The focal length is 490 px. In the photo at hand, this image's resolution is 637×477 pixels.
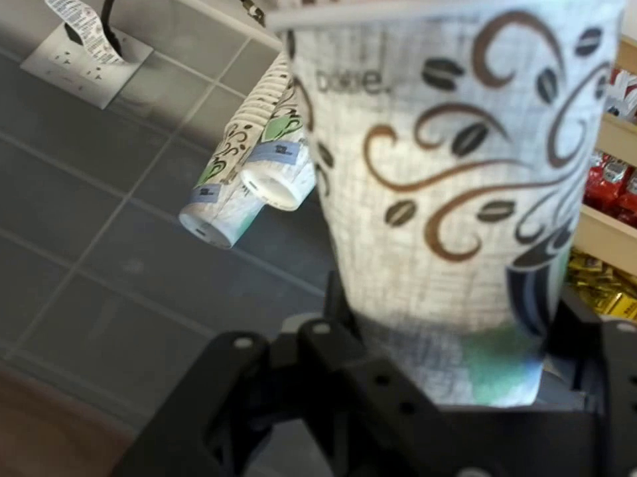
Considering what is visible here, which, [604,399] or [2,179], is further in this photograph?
[2,179]

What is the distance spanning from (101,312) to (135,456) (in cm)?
57.1

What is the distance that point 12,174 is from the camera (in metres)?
0.651

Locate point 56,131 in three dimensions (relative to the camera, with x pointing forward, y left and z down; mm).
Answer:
(673, 348, -143)

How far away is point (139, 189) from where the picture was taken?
655 mm

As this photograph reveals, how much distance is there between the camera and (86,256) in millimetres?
624

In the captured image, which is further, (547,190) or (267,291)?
(267,291)

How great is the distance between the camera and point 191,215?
579mm

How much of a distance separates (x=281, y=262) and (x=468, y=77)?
0.561 metres

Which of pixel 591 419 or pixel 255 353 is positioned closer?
pixel 591 419

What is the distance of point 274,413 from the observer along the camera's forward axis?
0.118m

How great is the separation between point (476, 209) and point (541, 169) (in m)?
0.015

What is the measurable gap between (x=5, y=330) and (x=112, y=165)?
23.4 centimetres

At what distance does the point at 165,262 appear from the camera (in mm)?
627

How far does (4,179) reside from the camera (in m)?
0.649

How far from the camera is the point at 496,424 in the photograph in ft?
0.290

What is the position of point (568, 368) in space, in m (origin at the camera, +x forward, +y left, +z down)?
(0.133, -0.071, 0.037)

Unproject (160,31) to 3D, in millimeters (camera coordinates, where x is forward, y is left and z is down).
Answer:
(732, 230, -305)

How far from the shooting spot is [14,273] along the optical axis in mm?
612

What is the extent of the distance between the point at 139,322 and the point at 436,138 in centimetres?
57.6

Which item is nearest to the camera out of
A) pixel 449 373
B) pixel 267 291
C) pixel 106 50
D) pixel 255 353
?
pixel 255 353

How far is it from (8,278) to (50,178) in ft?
0.444

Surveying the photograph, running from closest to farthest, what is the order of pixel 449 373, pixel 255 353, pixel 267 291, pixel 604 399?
pixel 604 399
pixel 255 353
pixel 449 373
pixel 267 291
